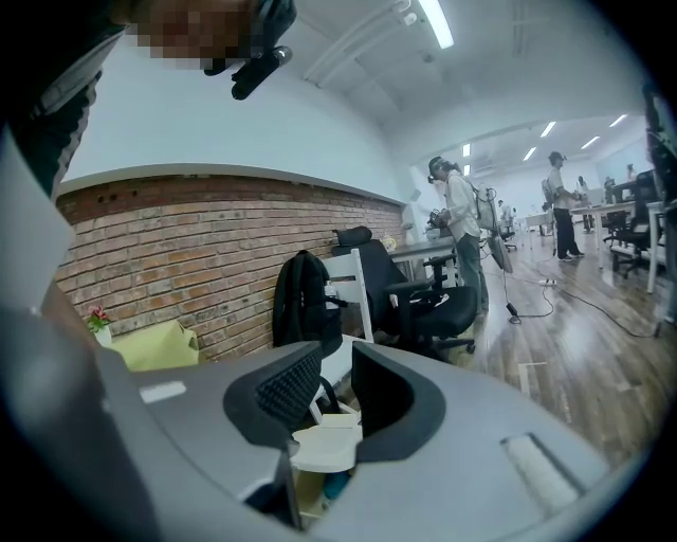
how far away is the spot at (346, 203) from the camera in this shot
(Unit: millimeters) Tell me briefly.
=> 1454 mm, roughly.
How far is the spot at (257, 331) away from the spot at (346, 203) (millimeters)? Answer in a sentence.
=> It's about 1270 mm.
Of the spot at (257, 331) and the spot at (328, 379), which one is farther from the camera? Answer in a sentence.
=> The spot at (257, 331) sits farther back.
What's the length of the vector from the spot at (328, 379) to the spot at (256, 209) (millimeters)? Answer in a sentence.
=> The distance is about 923 mm.
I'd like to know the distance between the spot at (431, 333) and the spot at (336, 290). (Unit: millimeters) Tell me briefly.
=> Close to 481 mm.
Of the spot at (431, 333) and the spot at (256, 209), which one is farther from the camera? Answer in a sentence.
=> The more distant is the spot at (256, 209).
